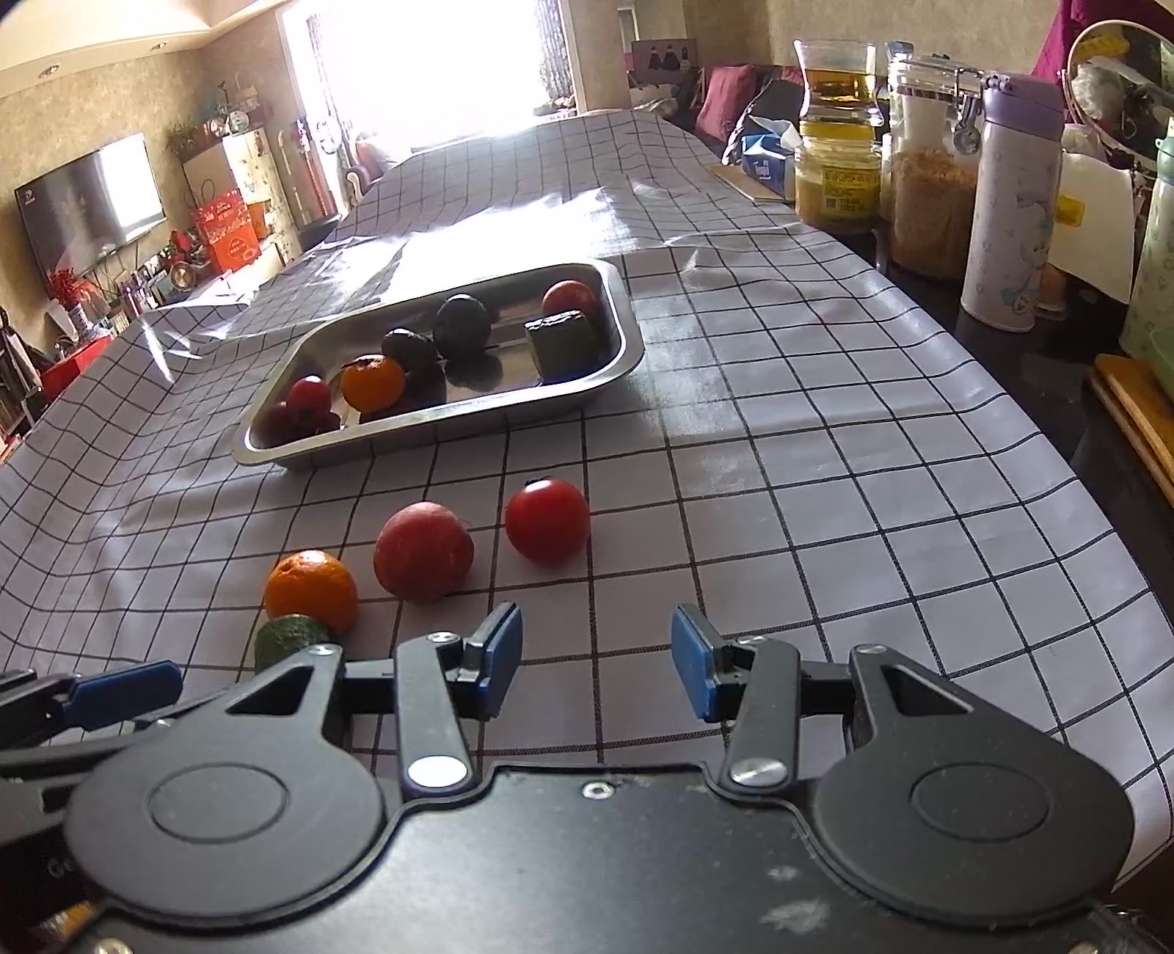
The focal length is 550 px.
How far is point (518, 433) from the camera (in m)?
0.289
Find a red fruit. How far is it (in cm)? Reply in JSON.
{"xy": [422, 561], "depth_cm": 19.6}
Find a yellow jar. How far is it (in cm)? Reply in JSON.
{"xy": [837, 160], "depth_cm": 40.3}
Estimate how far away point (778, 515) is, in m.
0.223
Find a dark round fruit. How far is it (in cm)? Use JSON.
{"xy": [462, 323], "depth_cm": 34.8}
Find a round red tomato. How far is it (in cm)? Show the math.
Pixel: (548, 518)
Edges: (514, 546), (583, 496)
Size in pixels = sqrt((583 - 514)^2 + (546 - 496)^2) = 85 px
True size ≈ 3.4 cm
Depth = focal length * true size / size in pixels = 550 * 3.4 / 85 = 22.0 cm
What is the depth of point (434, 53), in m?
3.198
